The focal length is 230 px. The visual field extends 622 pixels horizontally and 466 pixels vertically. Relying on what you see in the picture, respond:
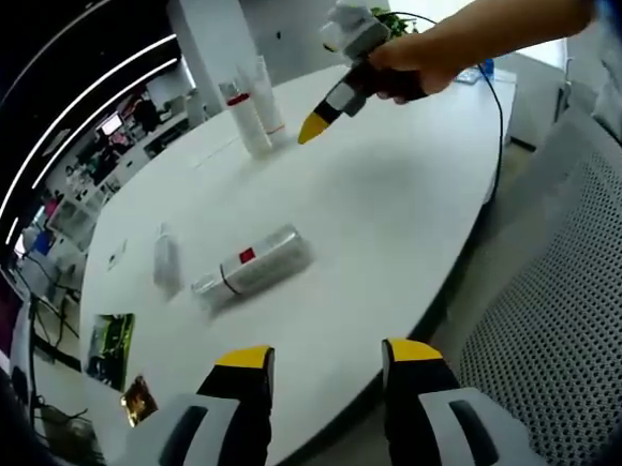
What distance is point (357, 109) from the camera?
23.3 cm

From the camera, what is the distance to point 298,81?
100.9cm

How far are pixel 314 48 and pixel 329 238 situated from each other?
10.333 feet

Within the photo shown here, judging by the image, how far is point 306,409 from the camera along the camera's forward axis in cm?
12.8

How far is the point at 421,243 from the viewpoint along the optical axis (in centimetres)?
19.6

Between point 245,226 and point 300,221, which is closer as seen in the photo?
point 300,221

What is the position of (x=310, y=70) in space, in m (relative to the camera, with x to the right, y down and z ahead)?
(-0.049, -2.247, 2.557)

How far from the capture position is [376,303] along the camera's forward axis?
171 millimetres

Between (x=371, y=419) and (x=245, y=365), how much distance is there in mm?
109

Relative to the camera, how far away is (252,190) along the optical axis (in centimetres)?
33.7

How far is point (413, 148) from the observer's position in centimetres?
30.7

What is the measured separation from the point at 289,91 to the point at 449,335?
101.5 cm

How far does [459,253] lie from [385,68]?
20.6 centimetres

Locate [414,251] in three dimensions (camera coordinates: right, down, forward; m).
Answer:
(0.095, 0.016, 0.193)

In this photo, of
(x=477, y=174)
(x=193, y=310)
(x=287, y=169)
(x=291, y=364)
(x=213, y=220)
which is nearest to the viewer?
(x=291, y=364)

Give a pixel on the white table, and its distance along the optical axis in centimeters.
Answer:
(408,218), 22.1 centimeters

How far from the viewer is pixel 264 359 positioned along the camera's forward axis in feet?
0.290

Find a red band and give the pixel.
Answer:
(248,256)

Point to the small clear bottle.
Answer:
(166, 261)

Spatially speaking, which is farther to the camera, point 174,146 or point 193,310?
point 174,146
